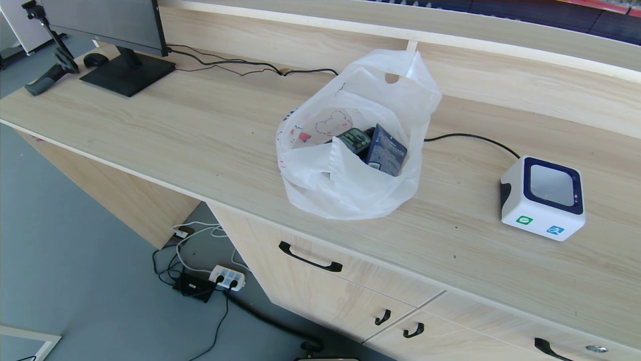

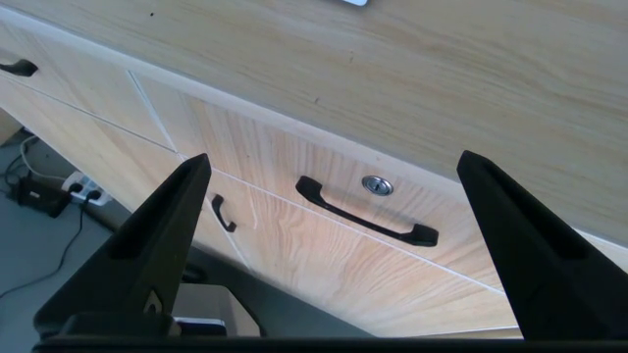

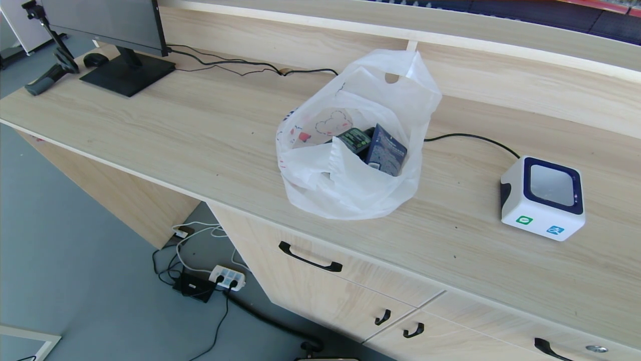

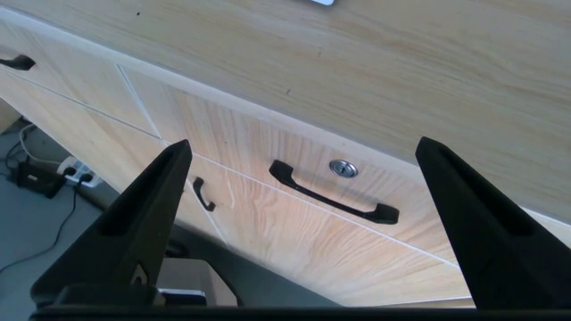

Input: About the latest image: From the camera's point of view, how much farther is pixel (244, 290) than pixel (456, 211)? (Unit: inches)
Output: 34.1
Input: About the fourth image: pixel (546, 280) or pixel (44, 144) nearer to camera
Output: pixel (546, 280)
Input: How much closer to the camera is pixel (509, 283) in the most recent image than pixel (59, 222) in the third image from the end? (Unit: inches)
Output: 38.3
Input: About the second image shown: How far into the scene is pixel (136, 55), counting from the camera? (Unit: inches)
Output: 10.2
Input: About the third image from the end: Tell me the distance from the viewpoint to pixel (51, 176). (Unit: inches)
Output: 42.6
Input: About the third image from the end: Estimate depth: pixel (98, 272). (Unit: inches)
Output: 2.7
